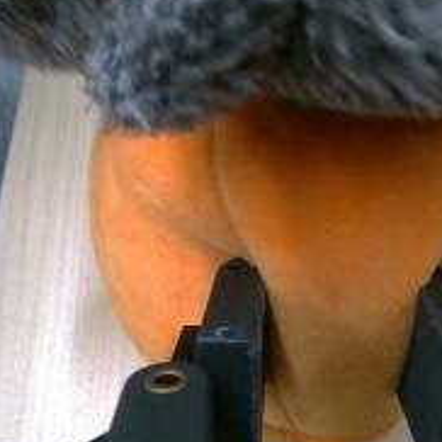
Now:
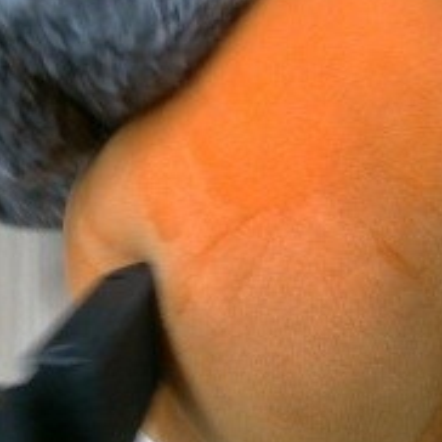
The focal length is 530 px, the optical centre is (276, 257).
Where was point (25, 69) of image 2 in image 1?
moved
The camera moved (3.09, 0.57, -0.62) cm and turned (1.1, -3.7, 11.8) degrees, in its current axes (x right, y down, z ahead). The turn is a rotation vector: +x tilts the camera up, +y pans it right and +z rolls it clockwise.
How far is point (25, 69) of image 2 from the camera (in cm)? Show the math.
In image 1: it moved, so can't triangulate
Estimated depth ≈ 9.5 cm
